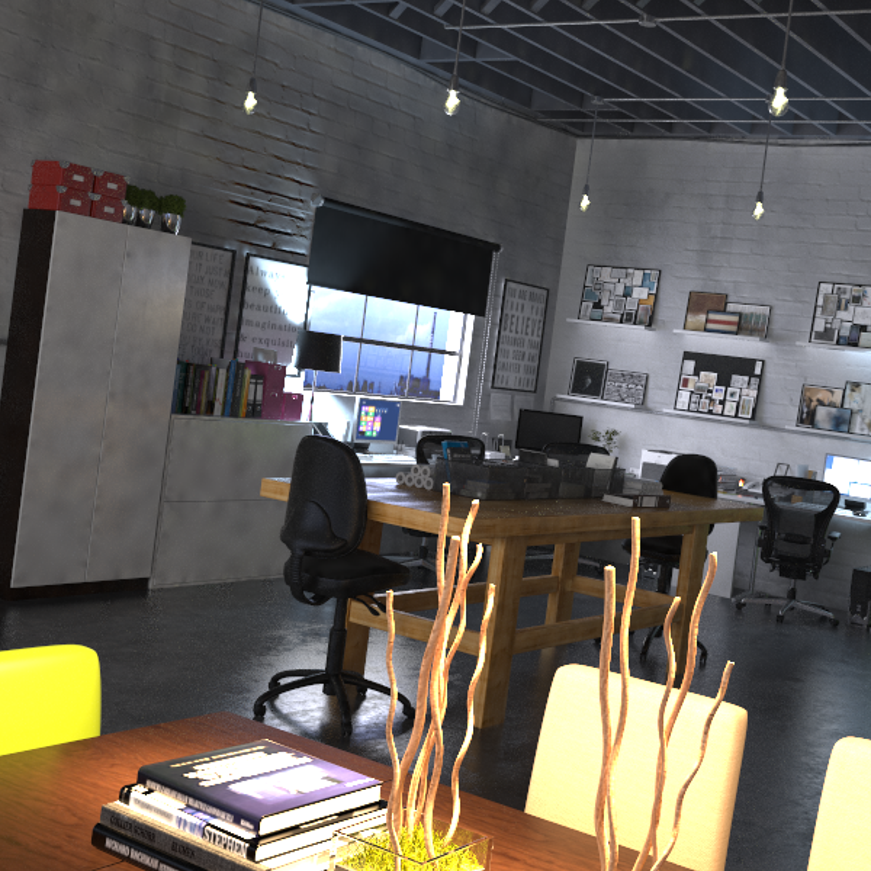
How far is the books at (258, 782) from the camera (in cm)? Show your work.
Edge pixels: (138, 773), (379, 799)
True size ≈ 35.0 cm
Size in the image = √((379 - 138)² + (799 - 773)²) = 242 px
Focal length ≈ 1290 px
Depth = focal length · true size / size in the image = 1290 · 35.0 / 242 = 186.6 cm
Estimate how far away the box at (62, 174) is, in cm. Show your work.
Edge pixels: (32, 171), (94, 179)
True size ≈ 33.0 cm
Size in the image = √((94 - 32)² + (179 - 171)²) = 63 px
Depth = focal length · true size / size in the image = 1290 · 33.0 / 63 = 675.7 cm
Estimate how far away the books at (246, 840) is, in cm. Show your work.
Edge pixels: (120, 801), (381, 820)
True size ≈ 37.9 cm
Size in the image = √((381 - 120)² + (820 - 801)²) = 262 px
Depth = focal length · true size / size in the image = 1290 · 37.9 / 262 = 186.6 cm
